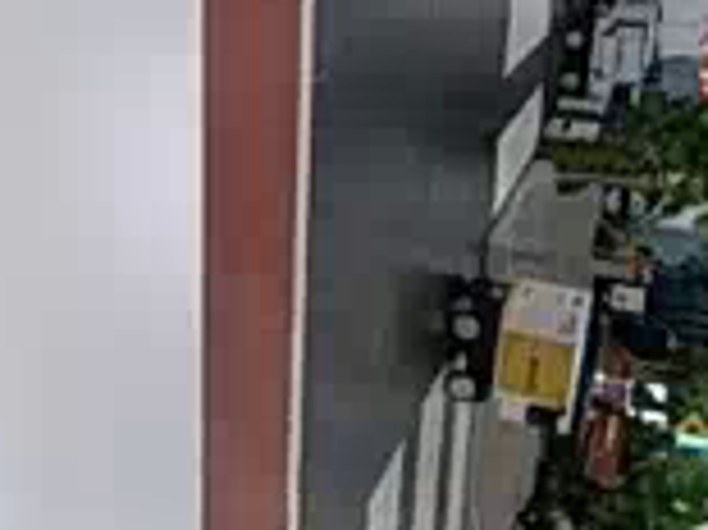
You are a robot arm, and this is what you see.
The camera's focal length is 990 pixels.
The z-distance from the camera to the surface at <568, 134> is 897 cm.
The direct distance between the surface at <271, 299> and the surface at <2, 102> works out to 277 cm.
Between the surface at <15, 436> and the surface at <454, 203>, the one more in the foreground is the surface at <15, 436>.
The depth at the surface at <440, 381> is 575 cm.
Along the optical axis, the surface at <230, 495> is offset behind the surface at <2, 102> by 274 cm.
The range from the camera to the surface at <271, 299> is 302 cm.
The distance from the surface at <454, 203> to the surface at <15, 436> is 526 cm.
